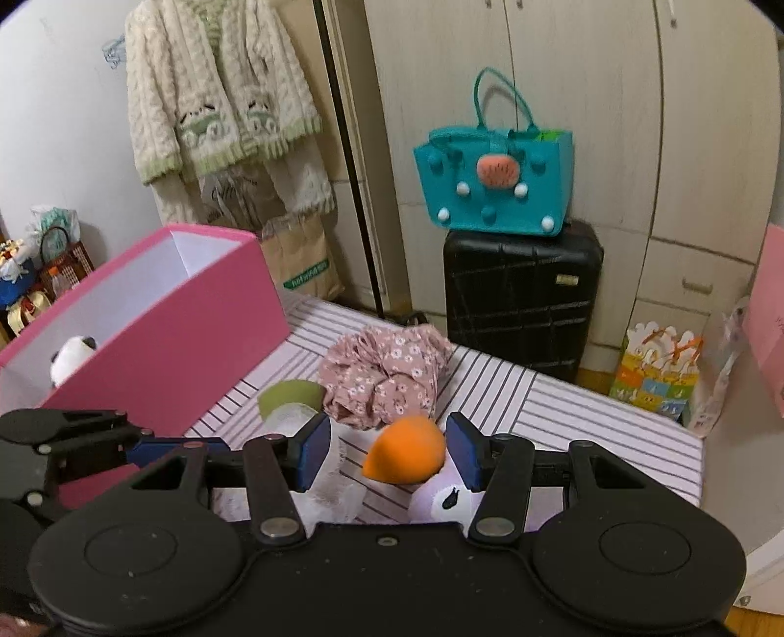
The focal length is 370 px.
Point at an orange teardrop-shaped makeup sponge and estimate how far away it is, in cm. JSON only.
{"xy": [407, 453], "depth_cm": 20.1}
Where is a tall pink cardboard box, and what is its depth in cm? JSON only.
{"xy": [161, 337], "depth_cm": 23.3}
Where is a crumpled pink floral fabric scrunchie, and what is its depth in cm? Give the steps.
Location: (386, 374)
Edge pixels: (323, 387), (448, 359)
Apparent size = sqrt((448 - 323)^2 + (387 - 359)^2) = 128 px
Real size: about 9.4 cm
Depth = focal length * real size / apparent size = 370 * 9.4 / 128 = 27.2 cm
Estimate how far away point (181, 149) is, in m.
0.738
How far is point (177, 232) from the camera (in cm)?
37.5
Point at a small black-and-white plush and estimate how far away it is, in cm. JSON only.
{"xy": [74, 355], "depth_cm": 26.8}
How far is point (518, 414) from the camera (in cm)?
24.5
